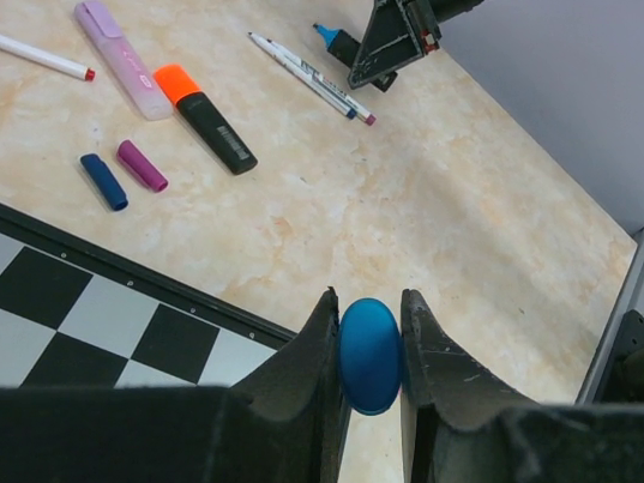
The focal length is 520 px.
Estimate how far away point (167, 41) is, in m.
0.45
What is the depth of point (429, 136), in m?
0.58
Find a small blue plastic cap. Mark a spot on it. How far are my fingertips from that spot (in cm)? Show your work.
Where the fingertips would meet: at (375, 302), depth ≈ 14.9 cm
Small blue plastic cap: at (369, 361), depth ≈ 11.4 cm
Ahead = object depth - fingertip depth = 11.4 - 14.9 = -3.5 cm
Right of the fingertips ≈ -0.1 cm
Down from the fingertips ≈ 0.9 cm
Distance = √(ahead² + right² + down²) = √((-3.5)² + (-0.1)² + 0.9²) = 3.6 cm
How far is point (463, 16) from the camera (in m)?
0.75
